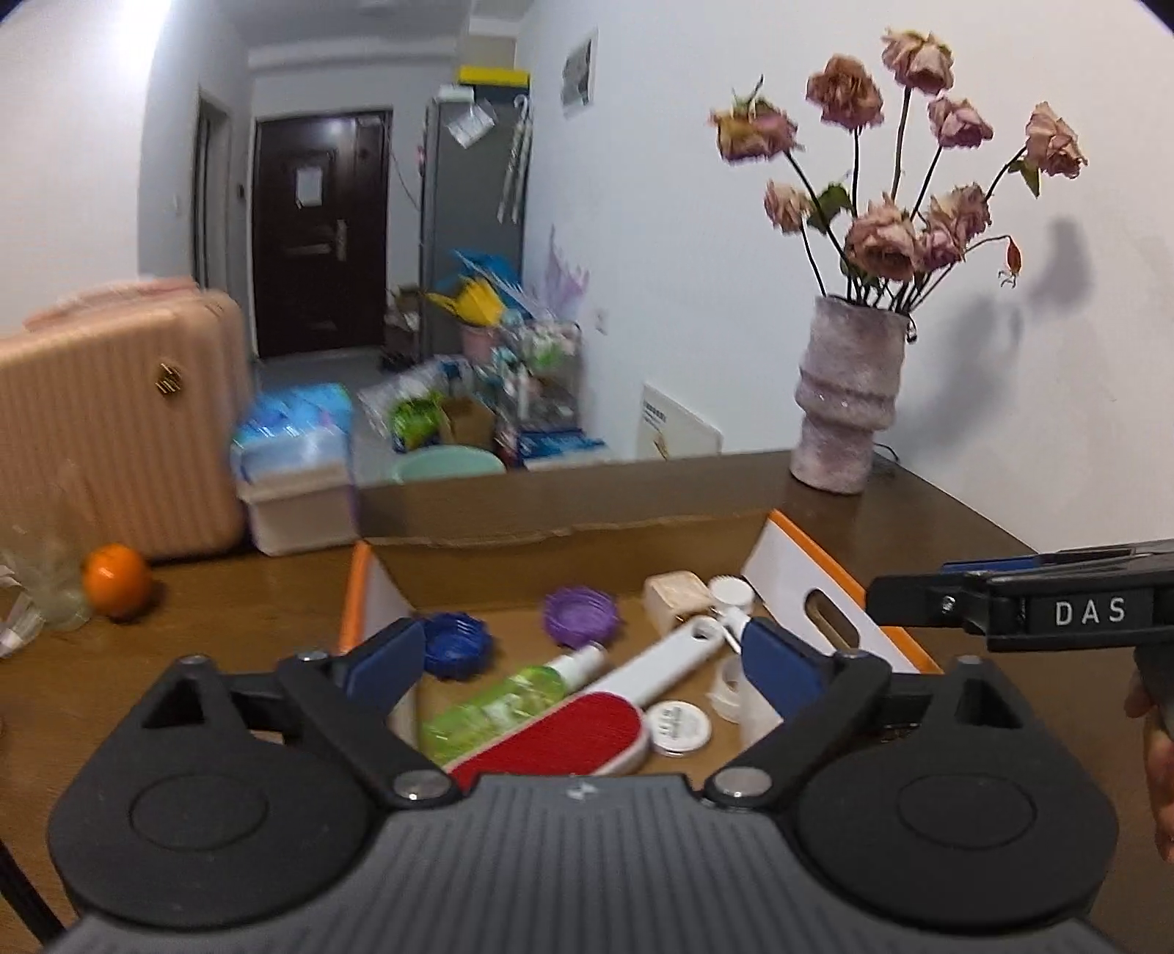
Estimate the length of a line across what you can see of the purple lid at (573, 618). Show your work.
Actual size ≈ 5.2 cm
Opposite edges: (544, 618), (618, 618)
Apparent size = 618 − 544 = 74 px
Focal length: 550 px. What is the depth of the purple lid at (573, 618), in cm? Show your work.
Distance = focal length × actual size / apparent size = 550 × 5.2 / 74 = 38.6 cm
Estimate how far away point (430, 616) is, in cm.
36.2
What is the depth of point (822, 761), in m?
0.07
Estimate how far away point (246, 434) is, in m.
0.39
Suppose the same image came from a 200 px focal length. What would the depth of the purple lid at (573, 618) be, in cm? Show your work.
Distance = focal length × actual size / apparent size = 200 × 5.2 / 74 = 14.1 cm
